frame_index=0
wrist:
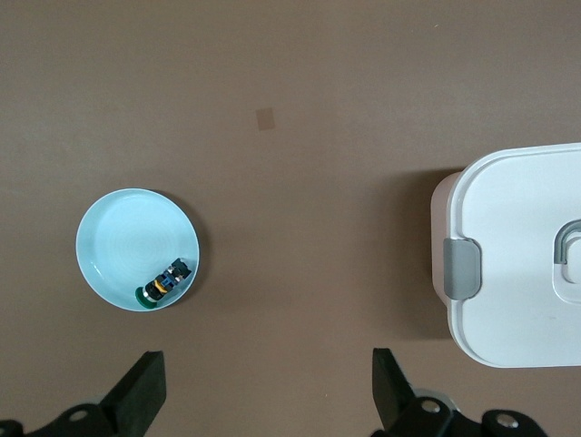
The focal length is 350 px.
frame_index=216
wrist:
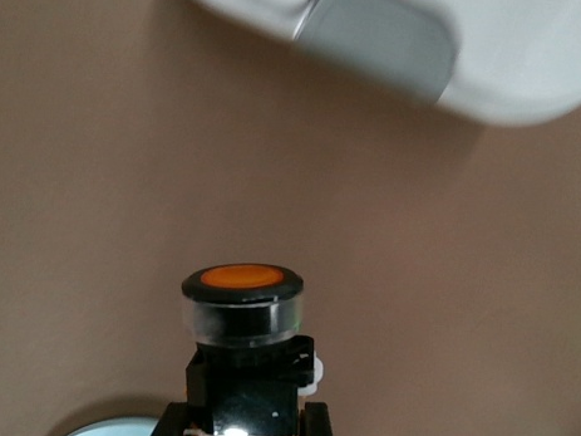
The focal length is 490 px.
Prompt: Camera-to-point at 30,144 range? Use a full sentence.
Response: The point at 30,144 is at a depth of 327 mm.

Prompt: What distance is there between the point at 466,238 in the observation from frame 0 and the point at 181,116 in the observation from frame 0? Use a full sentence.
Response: Taking depth into account, the point at 466,238 in the observation from frame 0 and the point at 181,116 in the observation from frame 0 are 408 mm apart.

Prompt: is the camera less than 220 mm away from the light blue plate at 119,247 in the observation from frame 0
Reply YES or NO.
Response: NO

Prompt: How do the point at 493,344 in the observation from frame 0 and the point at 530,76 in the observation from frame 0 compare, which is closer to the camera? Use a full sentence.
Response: Of the point at 493,344 in the observation from frame 0 and the point at 530,76 in the observation from frame 0, nearest the camera position is the point at 493,344 in the observation from frame 0.

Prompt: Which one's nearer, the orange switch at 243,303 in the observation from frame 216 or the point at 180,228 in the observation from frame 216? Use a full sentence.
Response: Of the point at 180,228 in the observation from frame 216 and the orange switch at 243,303 in the observation from frame 216, the one nearer the lens is the orange switch at 243,303 in the observation from frame 216.

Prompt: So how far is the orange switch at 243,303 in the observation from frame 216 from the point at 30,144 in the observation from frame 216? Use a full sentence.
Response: The 3D distance between the orange switch at 243,303 in the observation from frame 216 and the point at 30,144 in the observation from frame 216 comes to 265 mm.

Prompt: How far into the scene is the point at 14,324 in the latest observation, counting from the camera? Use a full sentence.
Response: The photo places the point at 14,324 in the latest observation at a depth of 365 mm.

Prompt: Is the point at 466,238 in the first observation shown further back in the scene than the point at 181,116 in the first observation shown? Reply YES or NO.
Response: NO

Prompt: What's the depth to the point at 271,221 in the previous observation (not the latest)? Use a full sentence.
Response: Judging by eye, the point at 271,221 in the previous observation (not the latest) is 523 mm from the camera.

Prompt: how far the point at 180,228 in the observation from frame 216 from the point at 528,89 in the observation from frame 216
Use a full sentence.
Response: A straight line from the point at 180,228 in the observation from frame 216 to the point at 528,89 in the observation from frame 216 would be 248 mm long.

